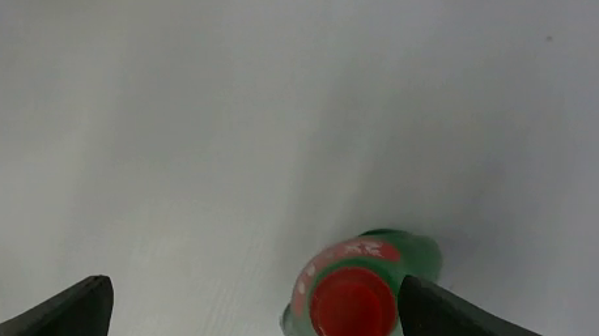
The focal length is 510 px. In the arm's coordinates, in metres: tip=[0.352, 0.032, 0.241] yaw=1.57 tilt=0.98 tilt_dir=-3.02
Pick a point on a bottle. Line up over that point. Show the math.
Bottle: pixel (342, 315)
Spot straight below the gripper: (316, 277)
Error right in the image ≈ 0.024 m
Error up in the image ≈ -0.011 m
Image right, in the arm's axes = (cos(yaw), sin(yaw)) = (cos(1.57), sin(1.57)) = (0.001, 1.000)
Image up, in the arm's axes = (-sin(yaw), cos(yaw)) = (-1.000, 0.001)
Move = error right · image right + error up · image up = 0.024 · (0.001, 1.000) + (-0.011) · (-1.000, 0.001) = (0.011, 0.024) m
Target = tip + move = (0.352, 0.032) + (0.011, 0.024) = (0.363, 0.056) m
Distance to move = √(0.011² + 0.024²) = 0.026 m
Lined up to begin with (within 0.02 m)? 0.026 ≥ 0.02, so no
